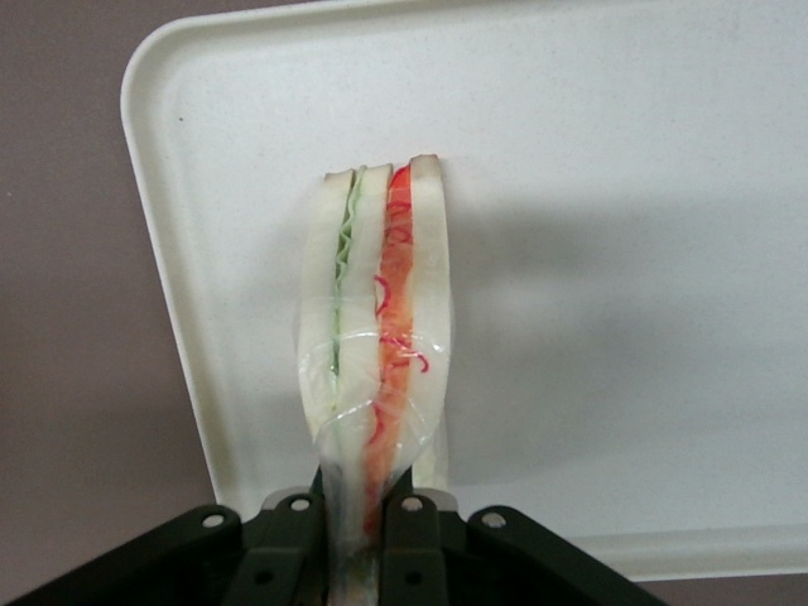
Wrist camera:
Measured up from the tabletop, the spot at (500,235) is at 0.00 m.
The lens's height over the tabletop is 0.21 m.
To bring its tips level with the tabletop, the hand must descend 0.07 m.
